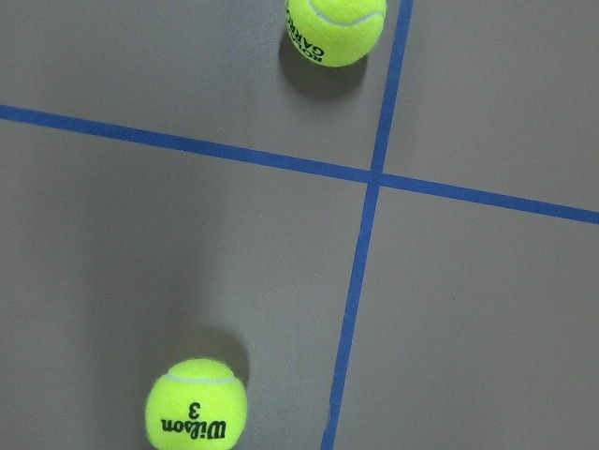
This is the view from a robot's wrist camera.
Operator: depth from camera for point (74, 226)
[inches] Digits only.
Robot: 12.6
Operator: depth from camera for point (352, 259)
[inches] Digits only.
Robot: 13.4
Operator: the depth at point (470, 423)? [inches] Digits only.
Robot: 14.1
